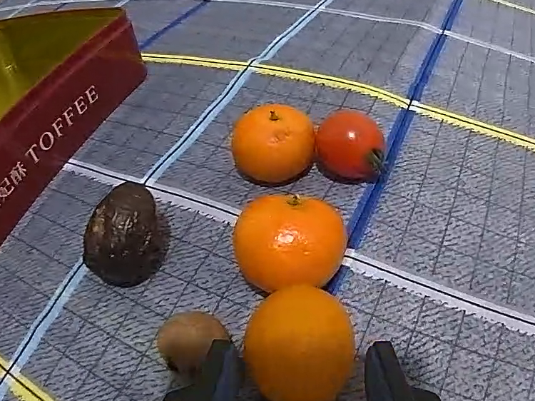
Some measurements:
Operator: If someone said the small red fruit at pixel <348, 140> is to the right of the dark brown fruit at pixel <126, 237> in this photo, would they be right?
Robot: yes
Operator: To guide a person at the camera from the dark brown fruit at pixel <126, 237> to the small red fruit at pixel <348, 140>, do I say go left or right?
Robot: right
